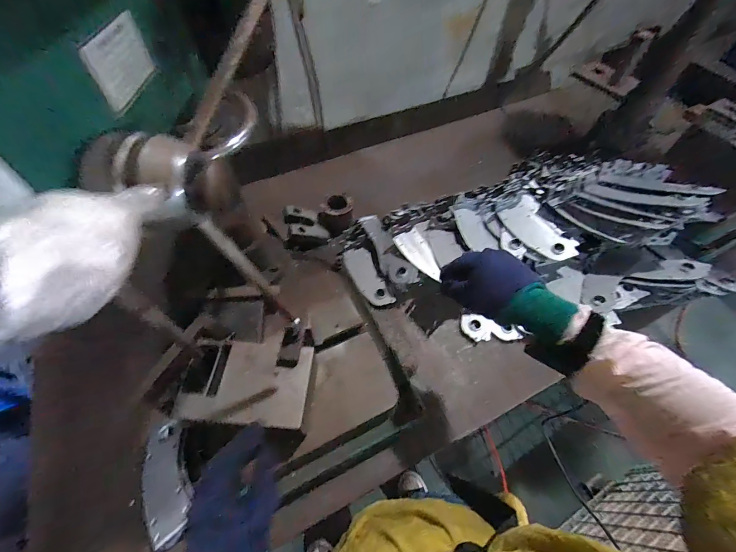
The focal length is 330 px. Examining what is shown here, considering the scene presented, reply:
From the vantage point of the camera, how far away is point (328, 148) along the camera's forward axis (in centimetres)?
129.2

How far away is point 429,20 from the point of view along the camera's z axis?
1.289m

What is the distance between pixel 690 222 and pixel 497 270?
65.2cm

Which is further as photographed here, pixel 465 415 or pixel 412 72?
pixel 412 72

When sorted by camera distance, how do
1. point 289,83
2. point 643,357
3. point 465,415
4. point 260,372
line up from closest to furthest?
1. point 643,357
2. point 260,372
3. point 465,415
4. point 289,83

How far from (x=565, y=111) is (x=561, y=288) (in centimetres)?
89.1

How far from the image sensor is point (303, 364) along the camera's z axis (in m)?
0.505

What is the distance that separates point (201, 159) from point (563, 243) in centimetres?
68.1

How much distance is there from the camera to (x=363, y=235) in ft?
2.565

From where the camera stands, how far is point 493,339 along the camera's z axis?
0.690 meters

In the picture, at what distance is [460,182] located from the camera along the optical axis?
3.130 ft

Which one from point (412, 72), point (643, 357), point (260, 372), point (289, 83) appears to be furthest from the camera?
point (412, 72)

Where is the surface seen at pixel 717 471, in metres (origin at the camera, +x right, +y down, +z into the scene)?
(0.268, 0.149, 0.255)

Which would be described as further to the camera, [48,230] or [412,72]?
[412,72]

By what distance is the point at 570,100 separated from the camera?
1.199 metres

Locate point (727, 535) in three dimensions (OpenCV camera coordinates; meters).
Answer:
(0.226, 0.163, 0.209)

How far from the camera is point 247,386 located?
0.484m

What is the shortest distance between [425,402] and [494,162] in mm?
719

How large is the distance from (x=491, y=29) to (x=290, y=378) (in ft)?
4.936

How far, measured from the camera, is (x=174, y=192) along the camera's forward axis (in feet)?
0.772

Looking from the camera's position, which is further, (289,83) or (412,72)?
(412,72)

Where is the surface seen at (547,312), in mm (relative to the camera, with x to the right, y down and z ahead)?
(206, 42, 381)

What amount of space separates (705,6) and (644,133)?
27.8 cm
